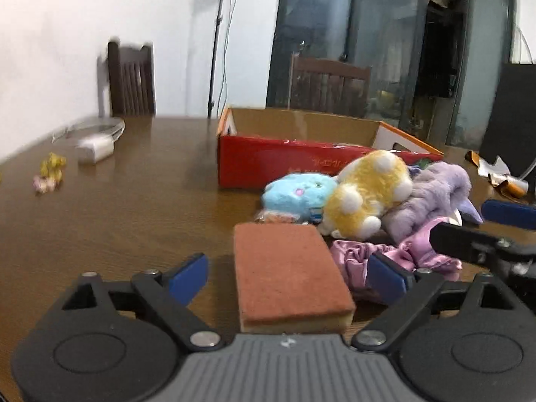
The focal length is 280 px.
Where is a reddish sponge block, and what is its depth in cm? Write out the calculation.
Location: (291, 287)
Endpoints: (236, 279), (342, 277)
Size in the image = √((342 − 236)² + (279 − 277)²) = 106 px
Real size ≈ 6.4 cm
Distance from the camera = focal length × real size ÷ size in the image = 280 × 6.4 ÷ 106 = 16.9 cm
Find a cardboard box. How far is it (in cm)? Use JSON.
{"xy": [266, 144], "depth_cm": 33.2}
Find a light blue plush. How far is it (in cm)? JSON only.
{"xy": [302, 194], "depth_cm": 28.3}
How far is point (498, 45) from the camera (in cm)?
197.2
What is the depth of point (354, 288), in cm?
18.9
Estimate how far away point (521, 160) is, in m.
0.532
